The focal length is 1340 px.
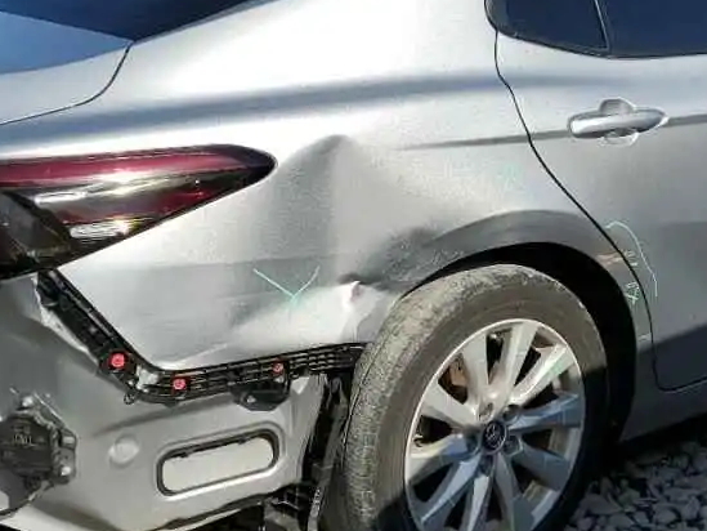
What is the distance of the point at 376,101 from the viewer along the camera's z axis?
8.84ft

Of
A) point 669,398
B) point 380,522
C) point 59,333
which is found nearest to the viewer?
point 59,333

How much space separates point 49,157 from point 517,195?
1.02 metres

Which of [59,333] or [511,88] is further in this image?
[511,88]

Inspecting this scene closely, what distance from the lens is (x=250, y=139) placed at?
2.51 meters

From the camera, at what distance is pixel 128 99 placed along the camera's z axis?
250 centimetres

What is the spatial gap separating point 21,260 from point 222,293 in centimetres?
36

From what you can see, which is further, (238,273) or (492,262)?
(492,262)

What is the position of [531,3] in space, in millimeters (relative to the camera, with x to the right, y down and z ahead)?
(405, -597, 3029)

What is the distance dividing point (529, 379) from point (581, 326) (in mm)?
177

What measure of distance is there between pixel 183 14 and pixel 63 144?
0.48m

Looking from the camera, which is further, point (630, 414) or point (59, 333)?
point (630, 414)

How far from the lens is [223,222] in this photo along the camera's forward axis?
2.47 meters

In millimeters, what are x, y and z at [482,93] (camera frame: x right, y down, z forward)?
(276, -368, 2855)

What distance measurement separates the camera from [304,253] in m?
2.57

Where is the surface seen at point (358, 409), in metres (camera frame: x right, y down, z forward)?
(0.01, 0.29, 2.73)

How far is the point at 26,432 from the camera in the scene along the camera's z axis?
2.45m

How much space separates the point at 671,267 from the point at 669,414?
1.37ft

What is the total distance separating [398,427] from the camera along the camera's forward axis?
2.78 meters

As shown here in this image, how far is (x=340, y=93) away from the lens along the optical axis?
2.67 m

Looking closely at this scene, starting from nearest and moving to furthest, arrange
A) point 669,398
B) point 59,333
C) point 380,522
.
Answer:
point 59,333, point 380,522, point 669,398

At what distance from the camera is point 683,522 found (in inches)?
135

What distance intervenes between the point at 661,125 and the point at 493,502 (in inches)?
38.0
